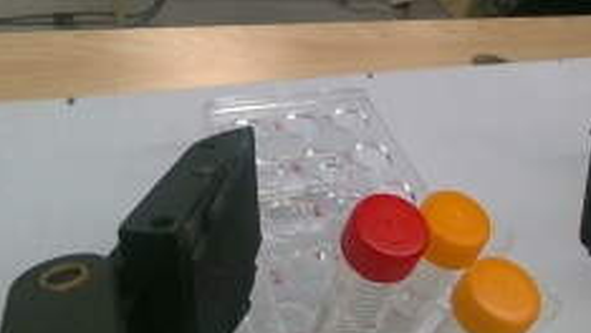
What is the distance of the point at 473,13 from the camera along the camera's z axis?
189.1 centimetres

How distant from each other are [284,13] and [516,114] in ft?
4.91

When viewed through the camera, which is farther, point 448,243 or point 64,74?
point 64,74

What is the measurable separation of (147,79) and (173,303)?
0.34m

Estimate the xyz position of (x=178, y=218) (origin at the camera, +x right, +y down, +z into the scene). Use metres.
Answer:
(-0.015, 0.007, 0.073)

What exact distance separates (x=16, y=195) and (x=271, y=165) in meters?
0.14

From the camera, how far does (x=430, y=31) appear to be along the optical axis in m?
0.51

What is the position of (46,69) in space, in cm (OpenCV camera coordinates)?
(-16.2, -6.4, 38.4)

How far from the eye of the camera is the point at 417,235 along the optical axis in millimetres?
135

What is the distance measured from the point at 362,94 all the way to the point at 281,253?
104 mm

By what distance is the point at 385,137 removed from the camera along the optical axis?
0.814 ft

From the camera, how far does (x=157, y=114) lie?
340 millimetres

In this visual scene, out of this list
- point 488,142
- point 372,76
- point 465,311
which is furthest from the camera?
point 372,76

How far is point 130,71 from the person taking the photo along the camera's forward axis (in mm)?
397

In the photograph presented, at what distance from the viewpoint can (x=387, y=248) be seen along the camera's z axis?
0.427ft

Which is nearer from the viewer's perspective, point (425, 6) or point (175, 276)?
point (175, 276)

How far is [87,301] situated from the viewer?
0.07m
